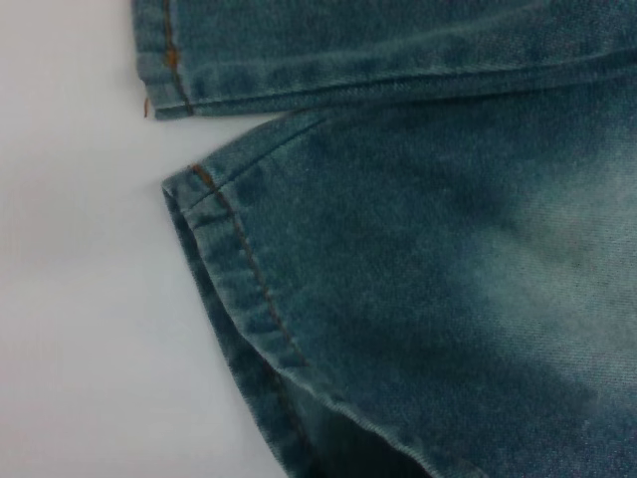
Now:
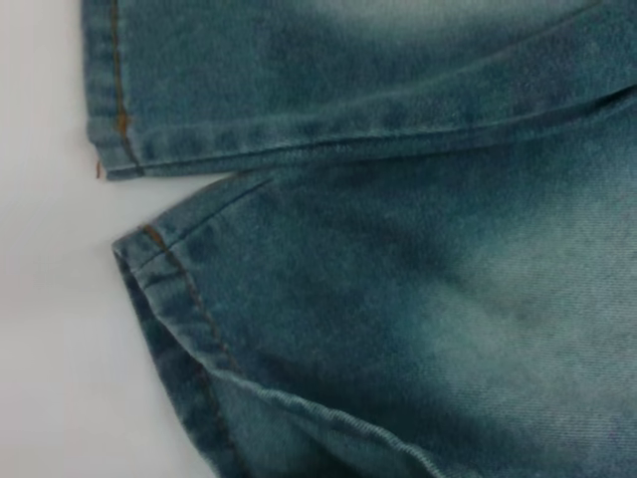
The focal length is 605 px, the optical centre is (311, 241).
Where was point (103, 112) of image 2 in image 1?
[151, 48]
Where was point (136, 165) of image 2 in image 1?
[186, 103]
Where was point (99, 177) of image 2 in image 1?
[146, 117]
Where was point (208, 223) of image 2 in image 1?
[258, 165]
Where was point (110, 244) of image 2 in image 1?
[160, 183]
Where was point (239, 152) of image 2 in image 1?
[292, 90]
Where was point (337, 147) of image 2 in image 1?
[395, 86]
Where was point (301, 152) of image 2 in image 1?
[356, 91]
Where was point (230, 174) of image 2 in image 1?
[281, 115]
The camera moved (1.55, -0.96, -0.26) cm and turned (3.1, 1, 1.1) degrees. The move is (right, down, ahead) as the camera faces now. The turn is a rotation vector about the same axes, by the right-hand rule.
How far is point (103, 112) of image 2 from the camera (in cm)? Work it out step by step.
In image 1: (151, 48)
Lens distortion: small
Without the rotation = (151, 48) rotated by (-3.1, -1, -1.1) degrees = (139, 86)
Shift in x = 139 - 103 = 36 px
Pixels from centre = 139 - 311 = -172 px
Depth = (focal length * move right - pixels from centre * move ahead) / shift = (605 * 1.55 - (-172) * (-0.26)) / 36 = (937.75 - 44.72) / 36 = 893.03 / 36 = 24.8 cm
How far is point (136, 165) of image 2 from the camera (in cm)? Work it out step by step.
In image 1: (186, 103)
Lens distortion: small
Without the rotation = (186, 103) rotated by (-3.1, -1, -1.1) degrees = (174, 139)
Shift in x = 174 - 136 = 38 px
Pixels from centre = 174 - 311 = -137 px
Depth = (focal length * move right - pixels from centre * move ahead) / shift = (605 * 1.55 - (-137) * (-0.26)) / 38 = (937.75 - 35.62) / 38 = 902.13 / 38 = 23.7 cm
